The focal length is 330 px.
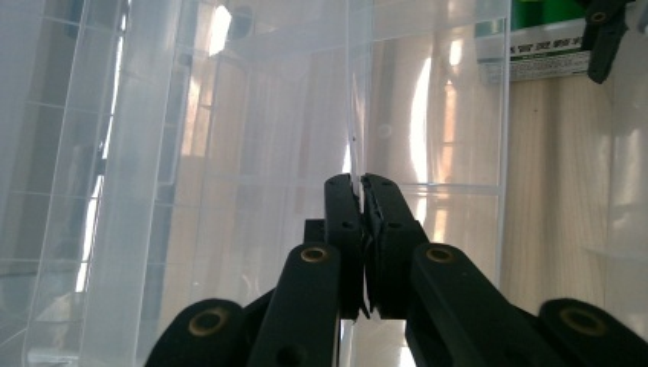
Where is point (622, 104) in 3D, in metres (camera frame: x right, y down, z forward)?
(0.206, -0.053, 0.226)

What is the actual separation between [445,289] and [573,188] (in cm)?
23.4

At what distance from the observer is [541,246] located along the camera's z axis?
0.240 meters

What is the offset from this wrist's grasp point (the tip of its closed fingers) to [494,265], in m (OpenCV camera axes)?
(0.121, 0.057, 0.140)

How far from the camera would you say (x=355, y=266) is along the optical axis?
0.270 feet

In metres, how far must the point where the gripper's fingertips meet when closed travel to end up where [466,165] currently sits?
0.191

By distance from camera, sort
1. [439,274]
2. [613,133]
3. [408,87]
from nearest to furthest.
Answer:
[439,274] → [613,133] → [408,87]

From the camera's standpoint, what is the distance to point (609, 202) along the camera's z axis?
0.224 metres

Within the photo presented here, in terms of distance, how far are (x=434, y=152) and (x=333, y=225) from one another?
0.730ft

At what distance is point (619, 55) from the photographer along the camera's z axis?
22.9cm

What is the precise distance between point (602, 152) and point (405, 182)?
13.9cm

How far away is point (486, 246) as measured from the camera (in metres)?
0.257

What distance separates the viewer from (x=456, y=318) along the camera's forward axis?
5.4 cm

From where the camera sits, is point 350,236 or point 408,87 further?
point 408,87

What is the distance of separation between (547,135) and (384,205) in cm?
22.0

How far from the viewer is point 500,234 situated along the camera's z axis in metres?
0.253

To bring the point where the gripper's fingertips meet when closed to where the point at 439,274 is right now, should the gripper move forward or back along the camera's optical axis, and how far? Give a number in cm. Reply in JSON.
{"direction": "back", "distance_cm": 4.7}

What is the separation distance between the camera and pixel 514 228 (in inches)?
9.82

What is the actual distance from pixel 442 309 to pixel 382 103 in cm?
27.2

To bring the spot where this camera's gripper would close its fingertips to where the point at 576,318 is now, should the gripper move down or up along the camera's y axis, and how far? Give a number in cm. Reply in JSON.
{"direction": "down", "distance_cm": 1.7}

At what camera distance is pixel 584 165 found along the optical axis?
23.3 centimetres

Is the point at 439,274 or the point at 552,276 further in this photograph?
the point at 552,276

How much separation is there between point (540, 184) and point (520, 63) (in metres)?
0.089

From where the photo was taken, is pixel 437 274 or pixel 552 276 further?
pixel 552 276

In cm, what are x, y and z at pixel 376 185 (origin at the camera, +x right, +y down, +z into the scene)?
(1.7, 0.1, 10.6)

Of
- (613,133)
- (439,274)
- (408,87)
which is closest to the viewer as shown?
(439,274)

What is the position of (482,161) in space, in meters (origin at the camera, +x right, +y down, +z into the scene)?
(0.127, -0.017, 0.264)
